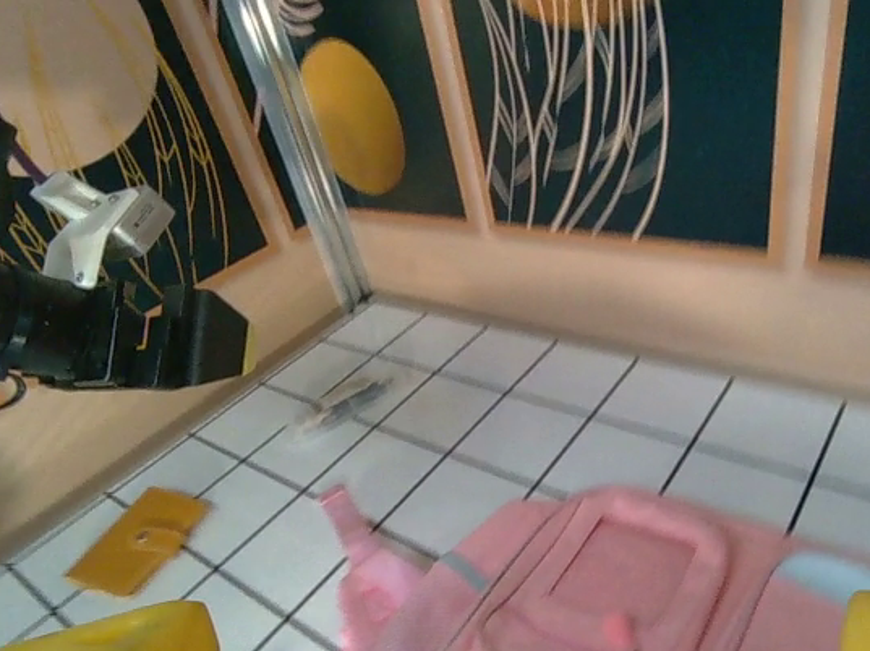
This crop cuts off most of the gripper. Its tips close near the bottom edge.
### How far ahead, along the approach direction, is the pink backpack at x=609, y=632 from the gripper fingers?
19.2 cm

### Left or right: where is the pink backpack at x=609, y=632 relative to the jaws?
right

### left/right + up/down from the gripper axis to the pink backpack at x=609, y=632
5.3 cm to the right and 20.5 cm down

